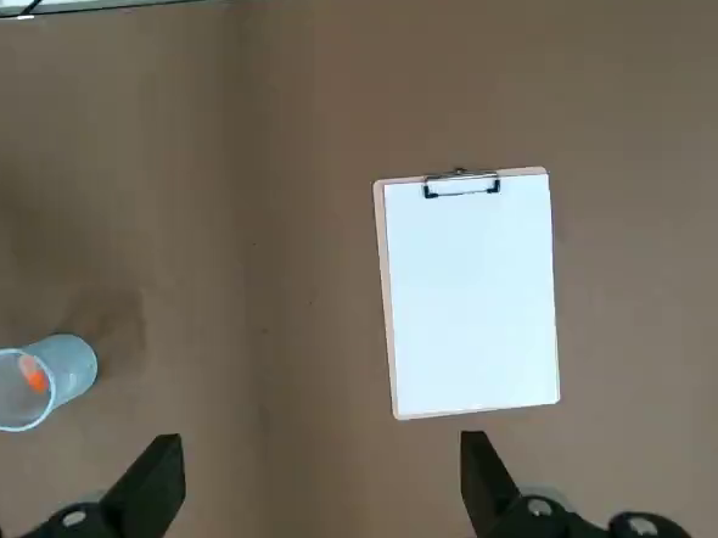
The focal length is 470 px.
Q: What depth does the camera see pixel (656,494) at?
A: Maybe 631 mm.
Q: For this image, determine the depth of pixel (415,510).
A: Looks like 617 mm.
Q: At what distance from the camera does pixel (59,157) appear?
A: 574 mm.
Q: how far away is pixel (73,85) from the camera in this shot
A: Roughly 570 mm from the viewpoint.
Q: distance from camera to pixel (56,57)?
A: It's roughly 568 mm from the lens.
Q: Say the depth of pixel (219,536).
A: 608 mm or so.
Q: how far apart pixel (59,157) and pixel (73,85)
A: They're about 90 mm apart.
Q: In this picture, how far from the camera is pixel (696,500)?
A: Its depth is about 633 mm.
